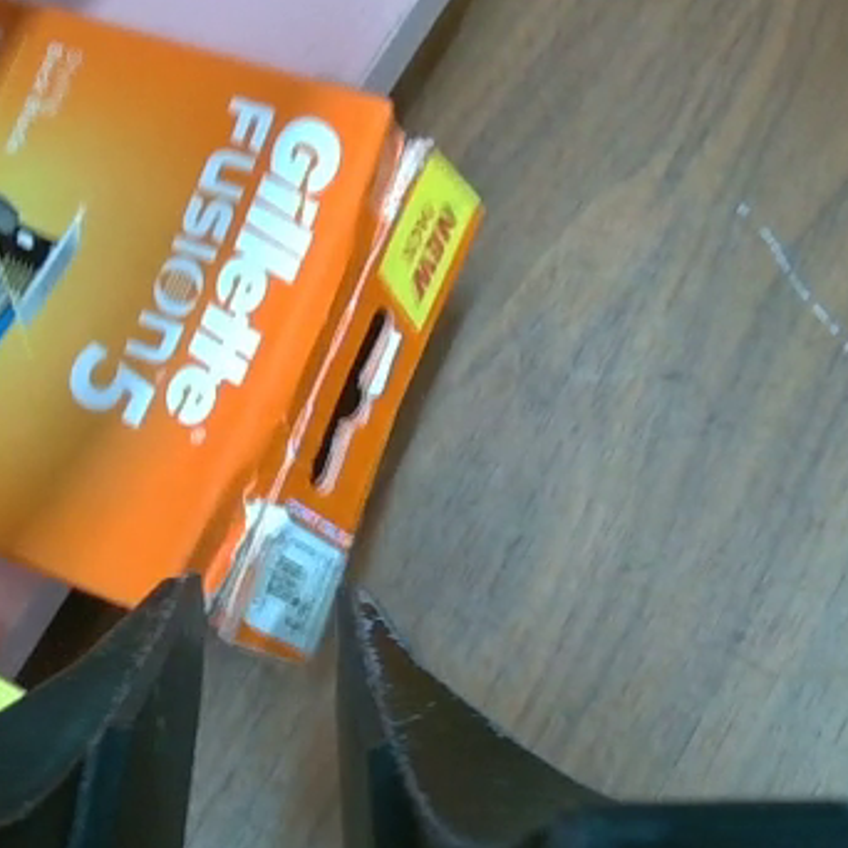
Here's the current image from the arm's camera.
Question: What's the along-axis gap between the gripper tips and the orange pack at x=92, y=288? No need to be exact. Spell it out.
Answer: sixty millimetres

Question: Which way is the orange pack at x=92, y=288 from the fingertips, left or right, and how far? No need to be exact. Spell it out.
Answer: thirty-three millimetres to the left

